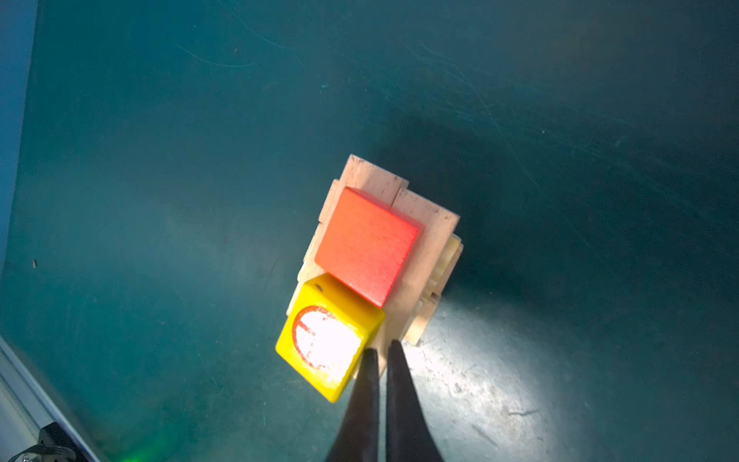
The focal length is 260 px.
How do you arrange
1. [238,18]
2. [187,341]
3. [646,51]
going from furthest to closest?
1. [187,341]
2. [238,18]
3. [646,51]

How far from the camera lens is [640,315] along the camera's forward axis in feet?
0.357

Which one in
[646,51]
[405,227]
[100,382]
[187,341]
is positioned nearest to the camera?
[405,227]

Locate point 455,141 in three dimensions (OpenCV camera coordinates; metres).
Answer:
(0.044, -0.034, 0.134)

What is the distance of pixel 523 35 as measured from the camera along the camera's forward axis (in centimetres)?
12.3

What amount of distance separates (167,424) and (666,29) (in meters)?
0.393

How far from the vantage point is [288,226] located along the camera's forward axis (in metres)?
0.172

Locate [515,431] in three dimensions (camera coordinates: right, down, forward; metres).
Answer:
(0.070, 0.100, 0.126)

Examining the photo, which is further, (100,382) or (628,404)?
(100,382)

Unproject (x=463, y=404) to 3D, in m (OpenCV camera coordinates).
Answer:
(0.047, 0.093, 0.134)

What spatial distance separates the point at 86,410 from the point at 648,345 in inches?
17.88

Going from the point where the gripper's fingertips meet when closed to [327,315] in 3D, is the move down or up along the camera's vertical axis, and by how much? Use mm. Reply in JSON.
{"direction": "up", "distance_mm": 17}

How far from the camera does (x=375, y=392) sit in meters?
0.071

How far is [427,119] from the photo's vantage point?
0.139 metres

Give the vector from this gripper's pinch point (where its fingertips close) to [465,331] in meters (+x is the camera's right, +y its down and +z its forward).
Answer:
(0.049, 0.007, 0.039)

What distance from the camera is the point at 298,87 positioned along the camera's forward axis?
0.551ft

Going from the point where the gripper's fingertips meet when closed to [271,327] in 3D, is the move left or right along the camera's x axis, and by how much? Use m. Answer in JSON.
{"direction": "left", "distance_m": 0.068}

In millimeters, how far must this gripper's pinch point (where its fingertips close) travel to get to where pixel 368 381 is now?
20

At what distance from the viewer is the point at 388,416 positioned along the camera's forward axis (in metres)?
0.071

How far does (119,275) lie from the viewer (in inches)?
9.42

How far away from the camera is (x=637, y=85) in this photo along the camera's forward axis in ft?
0.356

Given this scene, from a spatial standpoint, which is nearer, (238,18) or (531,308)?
(531,308)

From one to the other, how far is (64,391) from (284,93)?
1.269 ft

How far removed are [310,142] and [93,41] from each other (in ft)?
0.900

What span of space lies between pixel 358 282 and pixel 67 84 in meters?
0.391

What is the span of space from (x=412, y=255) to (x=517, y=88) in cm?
9.3
